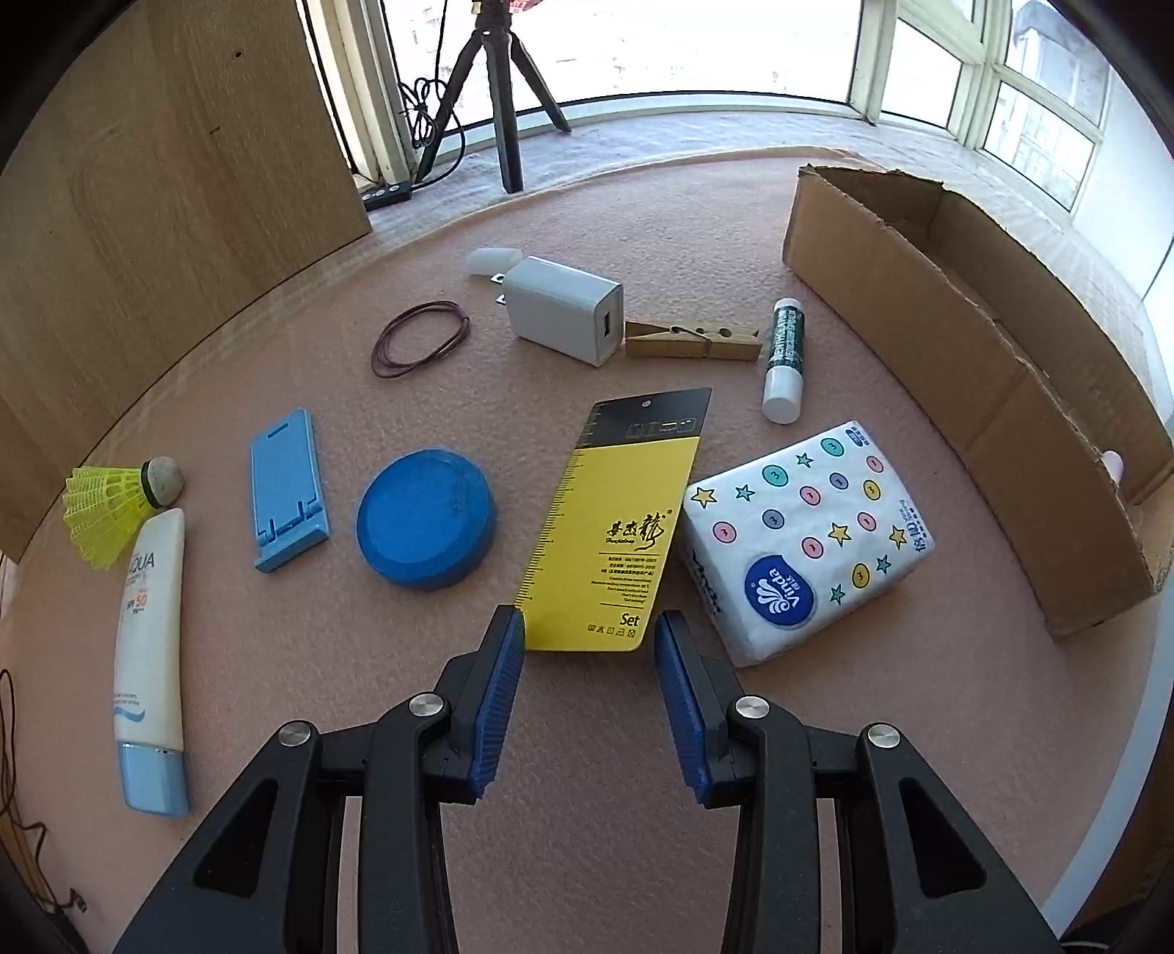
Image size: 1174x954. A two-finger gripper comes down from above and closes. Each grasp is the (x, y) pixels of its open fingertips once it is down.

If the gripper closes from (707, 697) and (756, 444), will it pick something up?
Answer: Yes

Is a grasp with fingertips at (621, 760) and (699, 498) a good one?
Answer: No

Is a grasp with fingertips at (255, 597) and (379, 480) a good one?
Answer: No

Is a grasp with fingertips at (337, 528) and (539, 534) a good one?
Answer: Yes

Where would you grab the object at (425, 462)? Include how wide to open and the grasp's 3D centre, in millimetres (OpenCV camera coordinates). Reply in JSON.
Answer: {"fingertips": [[356, 590], [505, 460]], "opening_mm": 72, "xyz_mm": [-56, 8, 152]}

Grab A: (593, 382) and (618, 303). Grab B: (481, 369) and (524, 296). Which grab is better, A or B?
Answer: A

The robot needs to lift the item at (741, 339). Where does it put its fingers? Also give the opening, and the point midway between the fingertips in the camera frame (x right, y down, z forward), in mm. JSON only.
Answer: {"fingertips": [[490, 343], [674, 310]], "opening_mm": 84, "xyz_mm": [-2, -78, 189]}

